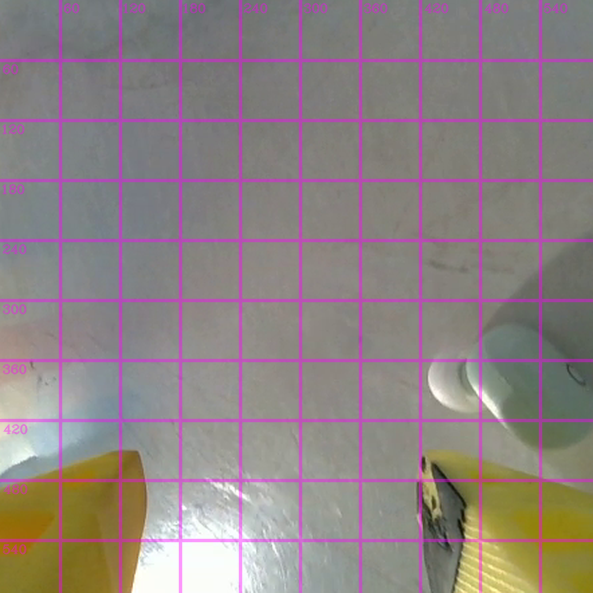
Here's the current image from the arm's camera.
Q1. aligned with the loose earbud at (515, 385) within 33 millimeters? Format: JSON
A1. {"result": false}

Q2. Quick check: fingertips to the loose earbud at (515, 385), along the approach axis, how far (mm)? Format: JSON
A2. {"result_mm": 7}

